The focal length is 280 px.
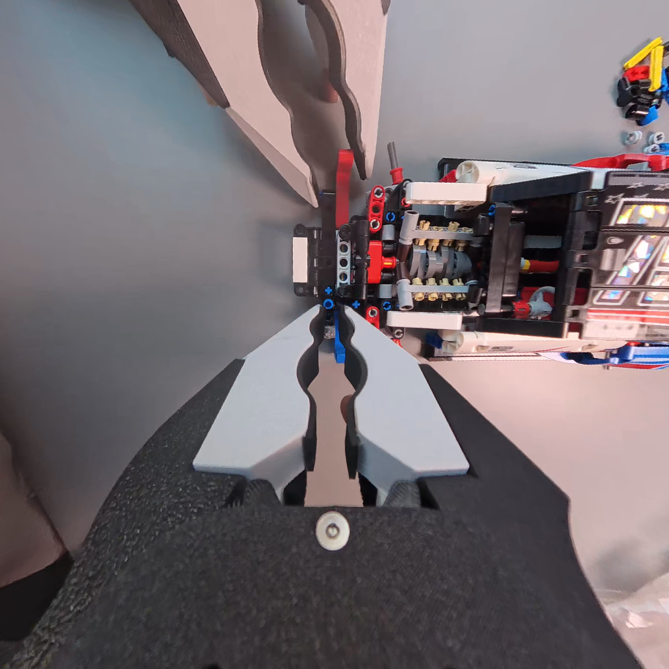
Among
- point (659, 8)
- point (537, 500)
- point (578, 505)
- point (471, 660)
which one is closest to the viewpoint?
point (471, 660)

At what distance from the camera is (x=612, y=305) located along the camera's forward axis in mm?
127

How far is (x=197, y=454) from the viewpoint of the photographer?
0.217 feet

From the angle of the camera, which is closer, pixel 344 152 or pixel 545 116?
pixel 344 152

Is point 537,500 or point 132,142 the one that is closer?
point 537,500

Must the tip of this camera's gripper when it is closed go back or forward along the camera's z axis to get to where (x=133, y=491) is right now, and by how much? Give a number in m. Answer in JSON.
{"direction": "back", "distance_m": 0.094}

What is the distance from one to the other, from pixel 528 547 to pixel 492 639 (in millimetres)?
18

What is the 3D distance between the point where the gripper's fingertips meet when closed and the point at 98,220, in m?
0.148

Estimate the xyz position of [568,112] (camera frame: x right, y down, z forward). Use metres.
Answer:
(0.148, -0.140, 0.177)

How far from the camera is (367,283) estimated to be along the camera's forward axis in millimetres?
155

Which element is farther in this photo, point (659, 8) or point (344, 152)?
point (659, 8)

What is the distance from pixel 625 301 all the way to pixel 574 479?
177 millimetres

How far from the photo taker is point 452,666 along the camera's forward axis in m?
0.037

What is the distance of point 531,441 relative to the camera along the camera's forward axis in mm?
217

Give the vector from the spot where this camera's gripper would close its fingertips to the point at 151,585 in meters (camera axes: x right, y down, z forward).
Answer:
(-0.028, 0.053, -0.110)

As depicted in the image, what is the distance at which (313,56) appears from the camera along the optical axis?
0.160m

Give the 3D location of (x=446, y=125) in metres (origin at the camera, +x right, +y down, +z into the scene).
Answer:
(0.069, -0.128, 0.172)

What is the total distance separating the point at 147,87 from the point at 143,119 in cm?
1.6

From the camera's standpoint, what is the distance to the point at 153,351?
0.592ft

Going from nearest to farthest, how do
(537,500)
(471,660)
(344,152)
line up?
(471,660), (537,500), (344,152)

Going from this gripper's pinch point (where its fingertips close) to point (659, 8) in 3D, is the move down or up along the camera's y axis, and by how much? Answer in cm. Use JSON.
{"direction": "up", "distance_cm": 18.4}

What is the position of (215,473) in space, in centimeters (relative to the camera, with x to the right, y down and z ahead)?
(-2.7, 3.1, 6.3)

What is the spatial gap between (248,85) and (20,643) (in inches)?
14.63

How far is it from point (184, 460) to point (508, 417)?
0.224 meters

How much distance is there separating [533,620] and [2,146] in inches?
10.98

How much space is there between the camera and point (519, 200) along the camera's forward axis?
0.133 metres

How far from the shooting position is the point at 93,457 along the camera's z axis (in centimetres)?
18.8
